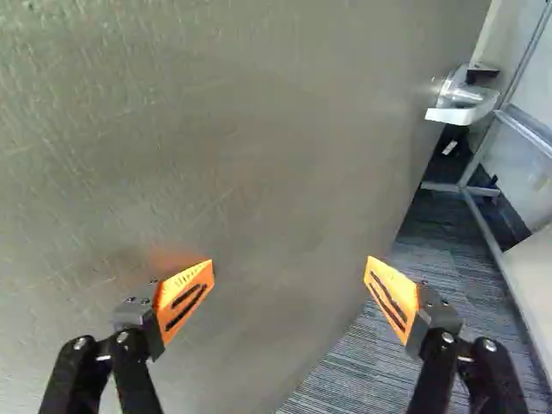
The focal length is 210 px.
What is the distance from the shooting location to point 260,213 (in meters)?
0.185

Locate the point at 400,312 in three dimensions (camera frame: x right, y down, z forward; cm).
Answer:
(7.3, 6.2, 12.9)

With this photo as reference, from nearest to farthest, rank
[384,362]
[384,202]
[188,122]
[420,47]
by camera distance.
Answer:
[188,122] < [420,47] < [384,202] < [384,362]

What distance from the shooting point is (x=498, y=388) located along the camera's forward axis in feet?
0.260

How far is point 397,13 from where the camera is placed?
176mm

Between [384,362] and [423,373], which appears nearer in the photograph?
[423,373]

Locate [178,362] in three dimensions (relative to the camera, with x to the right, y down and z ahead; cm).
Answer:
(-10.8, 15.3, 21.1)

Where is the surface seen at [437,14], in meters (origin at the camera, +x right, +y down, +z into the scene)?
(0.172, -0.224, 0.220)

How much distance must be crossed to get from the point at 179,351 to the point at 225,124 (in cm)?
21.7

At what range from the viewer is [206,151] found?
0.410 feet

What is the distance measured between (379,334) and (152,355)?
108.9 cm

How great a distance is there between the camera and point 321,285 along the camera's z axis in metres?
0.397

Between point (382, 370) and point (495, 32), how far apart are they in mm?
2875

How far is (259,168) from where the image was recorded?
0.159m

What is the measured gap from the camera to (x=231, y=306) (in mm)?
226

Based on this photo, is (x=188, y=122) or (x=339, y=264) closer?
(x=188, y=122)

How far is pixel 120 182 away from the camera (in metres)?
0.101

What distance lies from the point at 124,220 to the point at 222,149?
68mm

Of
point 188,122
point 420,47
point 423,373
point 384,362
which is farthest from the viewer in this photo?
point 384,362

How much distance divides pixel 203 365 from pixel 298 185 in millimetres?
244

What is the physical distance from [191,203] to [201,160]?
29 millimetres

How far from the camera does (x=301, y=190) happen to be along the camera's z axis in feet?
0.686

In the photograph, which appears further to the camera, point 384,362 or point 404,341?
point 384,362
